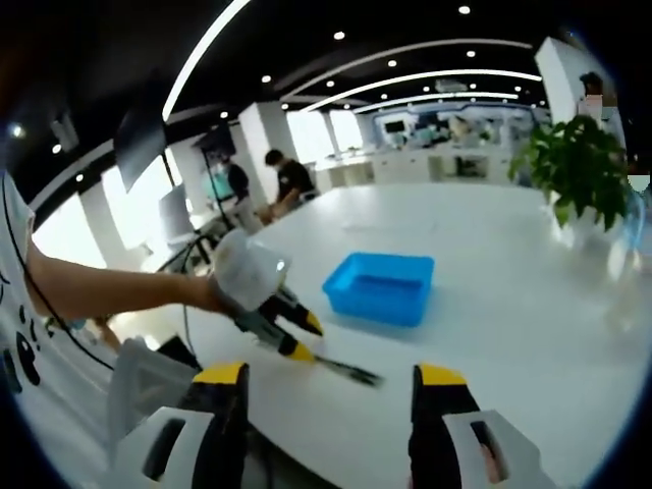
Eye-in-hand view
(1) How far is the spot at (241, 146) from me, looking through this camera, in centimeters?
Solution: The depth is 353.9 cm.
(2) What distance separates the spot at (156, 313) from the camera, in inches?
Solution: About 21.3 in.
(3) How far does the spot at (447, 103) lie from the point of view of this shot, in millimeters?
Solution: Roughly 3546 mm.
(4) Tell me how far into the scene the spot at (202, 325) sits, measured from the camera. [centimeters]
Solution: 43.1 cm or so.
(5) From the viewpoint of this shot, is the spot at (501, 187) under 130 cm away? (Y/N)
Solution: Y
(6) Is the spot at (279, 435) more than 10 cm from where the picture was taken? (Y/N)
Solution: Y
